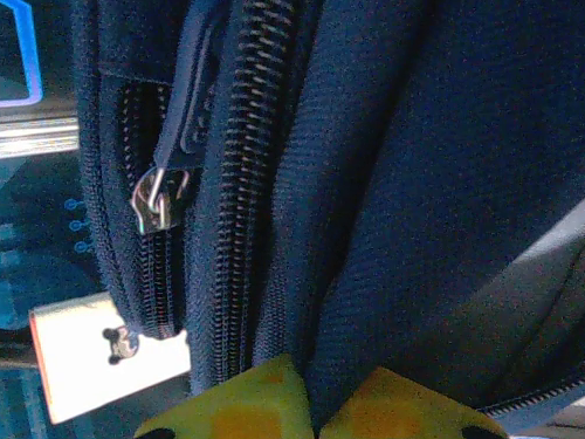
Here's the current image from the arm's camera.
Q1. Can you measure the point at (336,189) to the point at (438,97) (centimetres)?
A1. The Euclidean distance from the point at (336,189) to the point at (438,97) measures 2.0 cm.

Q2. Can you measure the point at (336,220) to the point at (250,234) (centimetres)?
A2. The Euclidean distance from the point at (336,220) to the point at (250,234) measures 2.0 cm.

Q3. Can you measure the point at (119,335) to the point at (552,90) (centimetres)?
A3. The Euclidean distance from the point at (119,335) to the point at (552,90) measures 57.0 cm.

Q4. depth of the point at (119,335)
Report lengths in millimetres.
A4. The z-distance from the camera to the point at (119,335) is 551 mm.

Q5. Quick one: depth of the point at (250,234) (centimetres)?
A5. The camera sees the point at (250,234) at a depth of 8.6 cm.

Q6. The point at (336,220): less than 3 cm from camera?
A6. no

